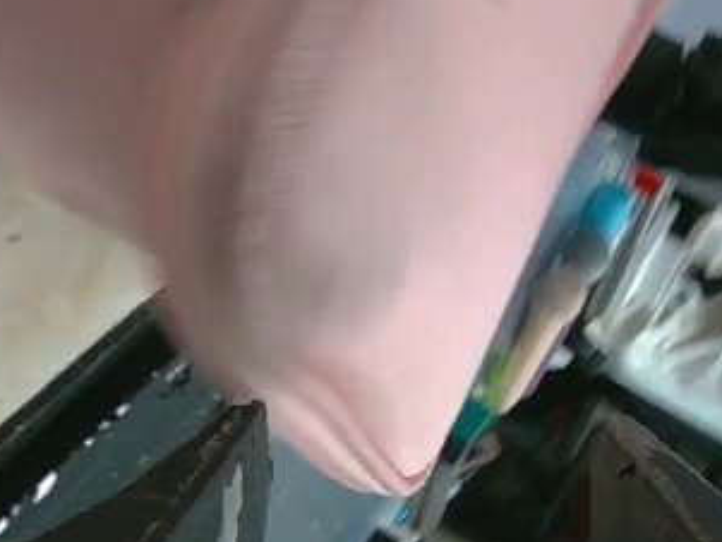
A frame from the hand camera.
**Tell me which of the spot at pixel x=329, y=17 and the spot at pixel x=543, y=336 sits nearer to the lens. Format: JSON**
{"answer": "spot at pixel x=329, y=17"}

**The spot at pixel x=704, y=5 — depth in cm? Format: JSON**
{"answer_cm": 87.9}

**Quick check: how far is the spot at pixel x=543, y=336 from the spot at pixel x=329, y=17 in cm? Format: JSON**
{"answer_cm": 93.5}

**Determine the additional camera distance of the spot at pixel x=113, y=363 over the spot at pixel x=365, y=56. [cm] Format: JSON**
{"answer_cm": 20.3}

